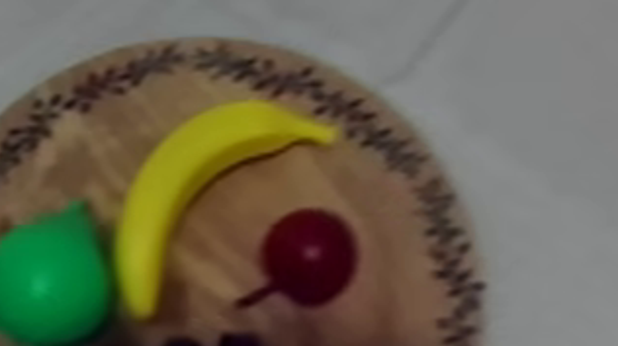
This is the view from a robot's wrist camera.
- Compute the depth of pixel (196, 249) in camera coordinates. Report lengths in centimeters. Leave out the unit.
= 40.3
